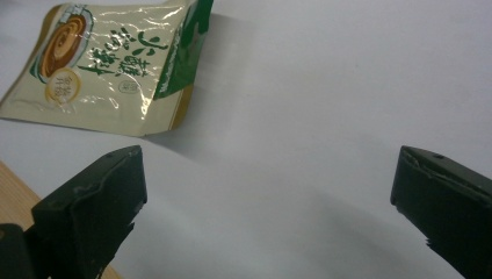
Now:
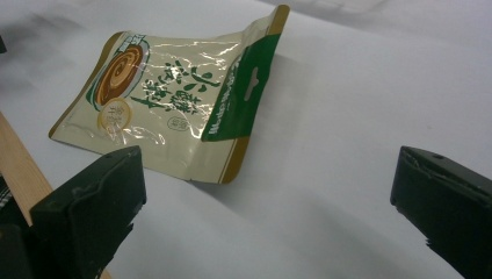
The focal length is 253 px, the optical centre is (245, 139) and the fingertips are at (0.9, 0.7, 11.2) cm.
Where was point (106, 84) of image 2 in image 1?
[50, 56]
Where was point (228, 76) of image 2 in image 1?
[175, 37]
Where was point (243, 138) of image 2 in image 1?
[188, 87]
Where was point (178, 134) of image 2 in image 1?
[129, 96]
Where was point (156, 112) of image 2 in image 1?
[105, 78]
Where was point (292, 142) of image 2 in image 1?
[239, 91]
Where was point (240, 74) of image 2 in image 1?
[184, 35]
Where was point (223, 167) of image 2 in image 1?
[172, 116]
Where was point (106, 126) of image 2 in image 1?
[55, 97]
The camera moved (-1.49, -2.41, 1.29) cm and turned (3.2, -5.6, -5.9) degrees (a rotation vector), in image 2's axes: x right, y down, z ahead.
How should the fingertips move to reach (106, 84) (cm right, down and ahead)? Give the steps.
In image 1: (50, 56)
Lens distortion: small
Without the rotation = (50, 56) rotated by (-3.2, 5.6, 5.9) degrees = (98, 59)
Shift in y = 59 - 84 = -25 px
Pixels from centre = 59 - 139 = -80 px
Depth = (focal length × move down - pixels from centre × move ahead) / shift = (253 × (-2.41) - (-80) × 1.29) / (-25) = (-609.73 - (-103.2)) / (-25) = -506.53 / (-25) = 20.3 cm
Right of the camera = (x - centre x) × depth / focal length = (106 - 245) × 20.3 / 253 = -11.2 cm
Down from the camera = (y - centre y) × depth / focal length = (84 - 139) × 20.3 / 253 = -4.4 cm
From the fingertips = (right, down, depth) - fingertips = (-11.2, -4.4, 20.3) - (0.9, 0.7, 11.2) = (-12.1, -5.1, 9.1) cm
Between the fingers? no
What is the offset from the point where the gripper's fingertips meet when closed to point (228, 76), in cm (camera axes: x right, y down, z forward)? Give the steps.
In image 1: (175, 37)
Lens distortion: small
Without the rotation = (175, 37) rotated by (-3.2, 5.6, 5.9) degrees = (212, 50)
Shift in y = 50 - 76 = -26 px
Pixels from centre = 50 - 139 = -89 px
Depth = (focal length × move down - pixels from centre × move ahead) / shift = (253 × (-2.41) - (-89) × 1.29) / (-26) = (-609.73 - (-114.81)) / (-26) = -494.92 / (-26) = 19.0 cm
Right of the camera = (x - centre x) × depth / focal length = (228 - 245) × 19.0 / 253 = -1.3 cm
Down from the camera = (y - centre y) × depth / focal length = (76 - 139) × 19.0 / 253 = -4.7 cm
From the fingertips = (right, down, depth) - fingertips = (-1.3, -4.7, 19.0) - (0.9, 0.7, 11.2) = (-2.2, -5.4, 7.8) cm
Between the fingers? no
